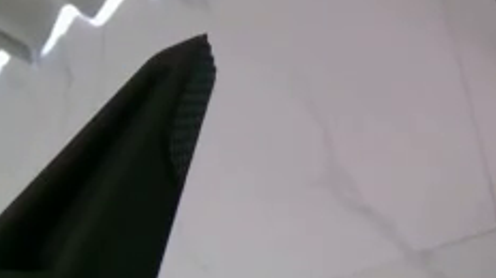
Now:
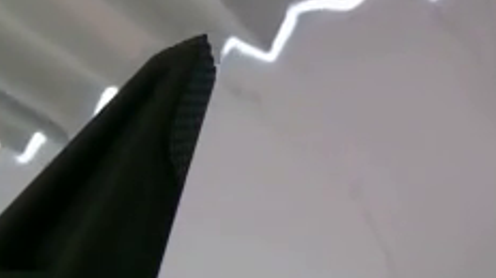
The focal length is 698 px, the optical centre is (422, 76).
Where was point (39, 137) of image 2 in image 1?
[3, 56]
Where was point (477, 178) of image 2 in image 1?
[407, 61]
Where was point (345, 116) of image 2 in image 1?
[287, 15]
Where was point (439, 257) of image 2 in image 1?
[372, 133]
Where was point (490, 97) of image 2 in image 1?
out of view
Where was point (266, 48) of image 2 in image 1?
out of view
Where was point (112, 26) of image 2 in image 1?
out of view
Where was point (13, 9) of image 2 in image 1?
out of view
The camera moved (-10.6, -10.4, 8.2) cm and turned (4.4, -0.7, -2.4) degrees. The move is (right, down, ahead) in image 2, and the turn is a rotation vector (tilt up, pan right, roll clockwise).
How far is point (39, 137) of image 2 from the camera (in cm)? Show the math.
Match in image 1: (3, 56)
Lens distortion: too large to triangulate
Depth ≈ 159.6 cm
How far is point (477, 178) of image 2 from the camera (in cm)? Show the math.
Match in image 1: (407, 61)
Lens distortion: small
Without the rotation = (407, 61) rotated by (-4.4, 0.7, 2.4) degrees = (415, 114)
Shift in y = 114 − 178 = -64 px
Pixels from centre = 114 − 76 = 38 px
Depth = (focal length × move down − pixels from centre × move ahead) / shift = (698 × (-10.4) − 38 × 8.2) / (-64) = (-7259.2 − 311.6) / (-64) = -7570.8 / (-64) = 118.3 cm
